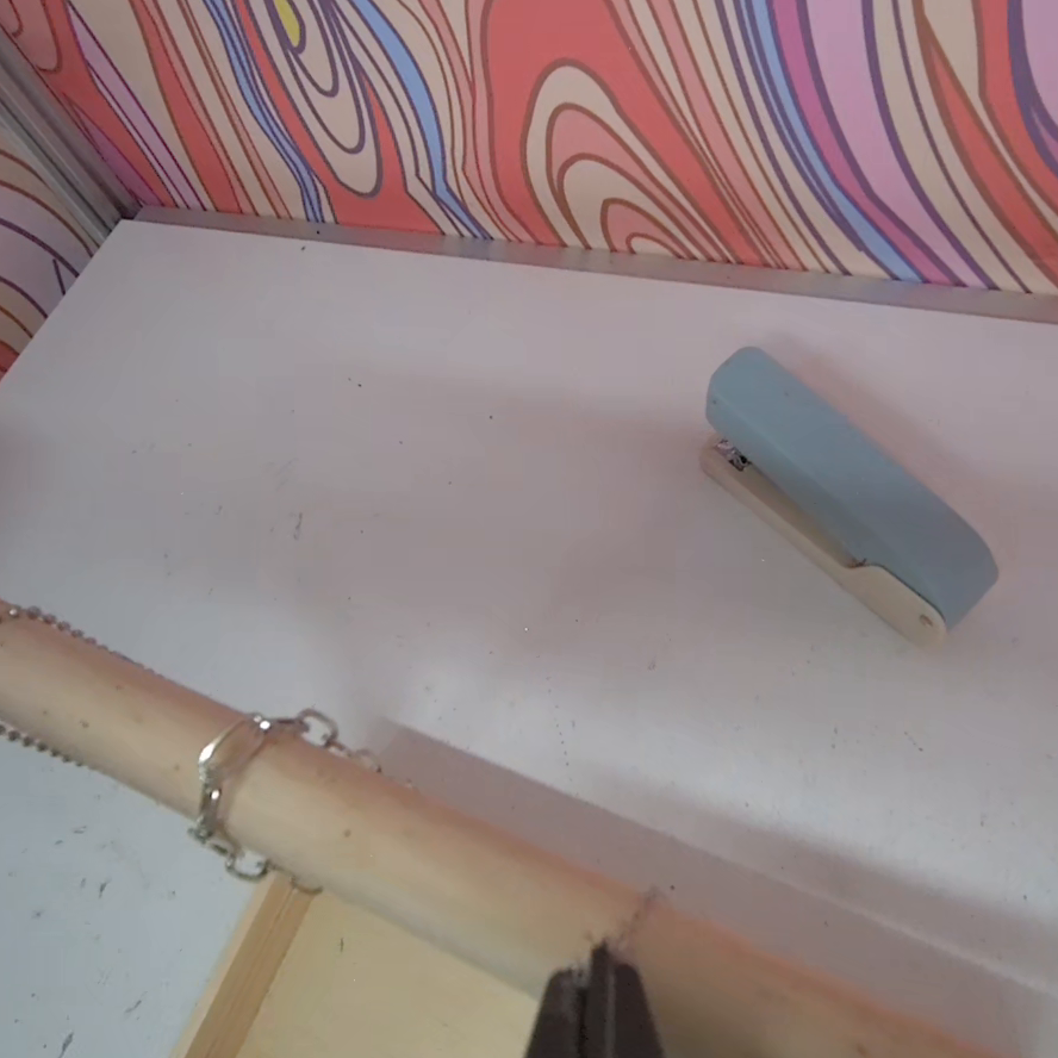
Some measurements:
- Quick one: depth of the blue stapler at (792, 460), in m?
= 0.361
- Measure the width of the blue stapler at (792, 460) from the image. Report lengths in m.
= 0.061
- So how long's the blue stapler at (792, 460), in m?
= 0.148
